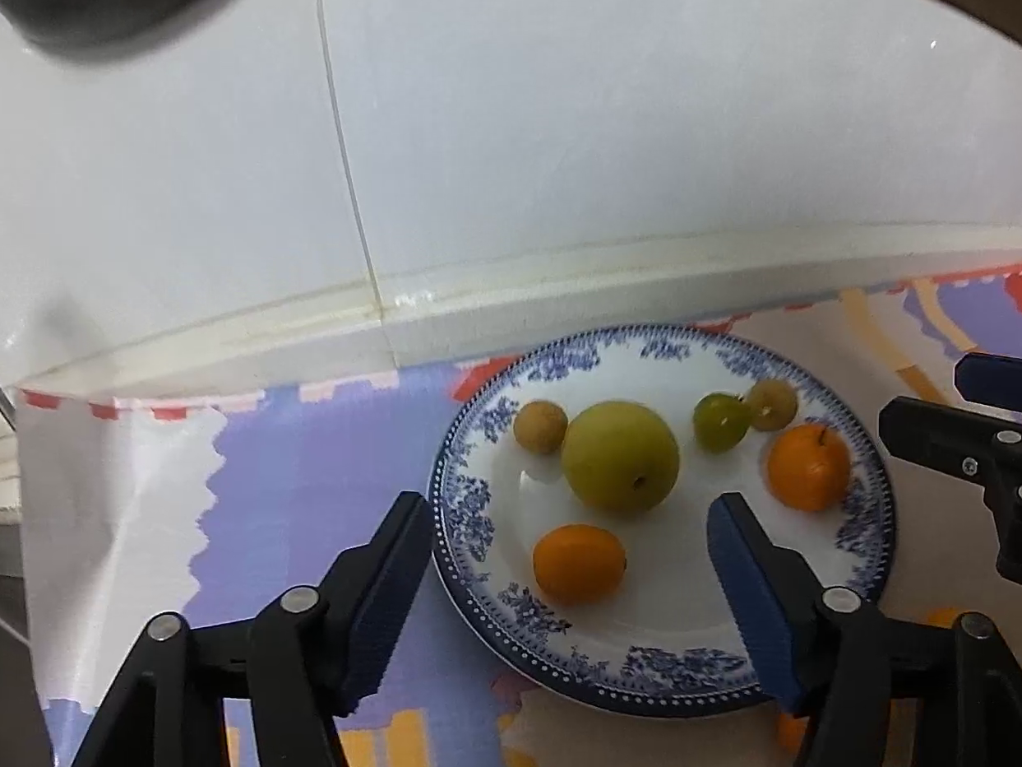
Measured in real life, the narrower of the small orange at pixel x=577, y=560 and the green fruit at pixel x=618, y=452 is the small orange.
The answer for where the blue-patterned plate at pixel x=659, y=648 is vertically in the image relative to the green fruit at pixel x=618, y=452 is down.
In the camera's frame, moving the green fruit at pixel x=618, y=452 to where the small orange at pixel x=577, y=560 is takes 1.6 cm to the left, 3.7 cm down and 2.1 cm back.
